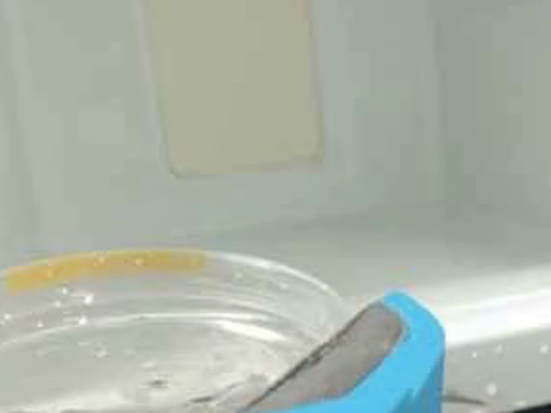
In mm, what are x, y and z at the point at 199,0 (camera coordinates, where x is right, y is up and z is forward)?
(-43, 120, 519)

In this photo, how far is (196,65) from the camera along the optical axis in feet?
1.722

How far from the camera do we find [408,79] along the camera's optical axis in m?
0.537

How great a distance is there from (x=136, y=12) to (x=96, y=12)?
0.072ft

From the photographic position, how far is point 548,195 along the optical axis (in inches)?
16.09

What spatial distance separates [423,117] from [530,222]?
5.23 inches

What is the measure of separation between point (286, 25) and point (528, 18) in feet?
0.535

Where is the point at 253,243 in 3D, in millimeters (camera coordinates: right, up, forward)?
(-12, -21, 487)

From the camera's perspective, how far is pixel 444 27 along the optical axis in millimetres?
519

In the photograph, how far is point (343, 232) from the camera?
48.7 centimetres

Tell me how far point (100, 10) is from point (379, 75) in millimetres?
167

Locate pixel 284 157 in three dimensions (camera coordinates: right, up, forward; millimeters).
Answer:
(5, 30, 536)

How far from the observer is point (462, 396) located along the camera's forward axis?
29.9cm

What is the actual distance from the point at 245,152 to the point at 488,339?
0.266m

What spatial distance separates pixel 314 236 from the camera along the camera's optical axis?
1.594 feet

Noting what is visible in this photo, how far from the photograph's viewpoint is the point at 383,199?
0.546m

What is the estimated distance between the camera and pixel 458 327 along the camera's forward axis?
0.301 m
